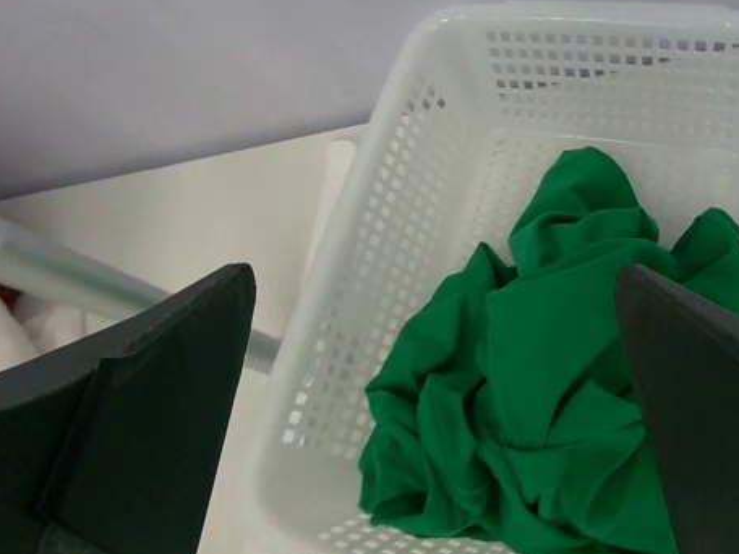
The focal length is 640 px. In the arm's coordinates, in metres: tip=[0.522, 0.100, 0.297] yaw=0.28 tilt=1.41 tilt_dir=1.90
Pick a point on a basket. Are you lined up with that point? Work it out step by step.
Basket: pixel (713, 101)
Where the gripper would land if it went straight down: (552, 414)
Gap right in the image ≈ 0.113 m
Gap up in the image ≈ 0.203 m
Image right, in the arm's axes = (cos(yaw), sin(yaw)) = (cos(0.28), sin(0.28)) = (0.961, 0.276)
Image up, in the arm's axes = (-sin(yaw), cos(yaw)) = (-0.276, 0.961)
Move = gap right × image right + gap up × image up = 0.113 × (0.961, 0.276) + 0.203 × (-0.276, 0.961) = (0.053, 0.226) m
Goal = tip + move = (0.522, 0.100) + (0.053, 0.226) = (0.575, 0.326) m
Distance to move = √(0.053² + 0.226²) = 0.232 m
Lined up (within 0.02 m)? 0.232 ≥ 0.02, so no
